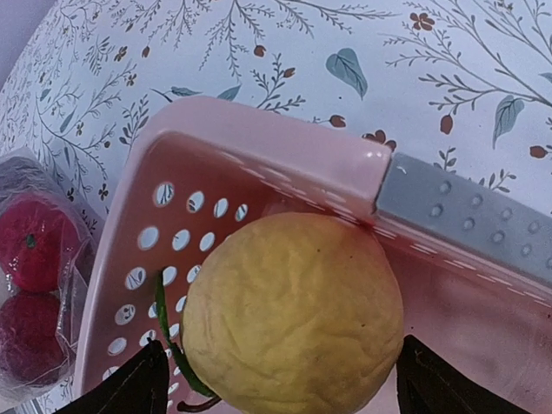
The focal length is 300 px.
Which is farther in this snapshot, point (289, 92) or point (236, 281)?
point (289, 92)

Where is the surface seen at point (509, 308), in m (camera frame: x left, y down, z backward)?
(-0.105, 0.046, -0.099)

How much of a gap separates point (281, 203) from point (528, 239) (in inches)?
4.31

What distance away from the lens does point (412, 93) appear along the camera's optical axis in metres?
0.128

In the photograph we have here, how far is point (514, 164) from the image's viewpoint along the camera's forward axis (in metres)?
0.106

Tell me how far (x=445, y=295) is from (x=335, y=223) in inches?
2.83

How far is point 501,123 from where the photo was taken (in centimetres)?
11.0

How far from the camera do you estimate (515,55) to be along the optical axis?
0.107 m

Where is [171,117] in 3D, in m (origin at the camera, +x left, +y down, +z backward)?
(0.027, -0.023, -0.072)

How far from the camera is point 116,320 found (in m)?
0.086

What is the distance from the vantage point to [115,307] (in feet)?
0.275

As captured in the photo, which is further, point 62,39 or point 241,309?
point 62,39

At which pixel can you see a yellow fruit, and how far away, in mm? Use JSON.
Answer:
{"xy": [294, 311], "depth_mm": 67}

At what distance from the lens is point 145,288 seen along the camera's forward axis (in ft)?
0.306

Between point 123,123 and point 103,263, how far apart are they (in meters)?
0.164

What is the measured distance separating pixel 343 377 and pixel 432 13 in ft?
0.584

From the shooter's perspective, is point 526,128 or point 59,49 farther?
point 59,49

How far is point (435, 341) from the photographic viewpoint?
110 millimetres
